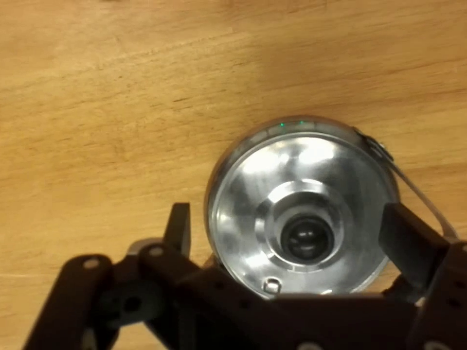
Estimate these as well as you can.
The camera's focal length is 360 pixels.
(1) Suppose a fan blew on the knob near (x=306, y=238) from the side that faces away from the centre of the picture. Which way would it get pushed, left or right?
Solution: left
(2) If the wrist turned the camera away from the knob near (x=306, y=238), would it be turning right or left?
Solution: left
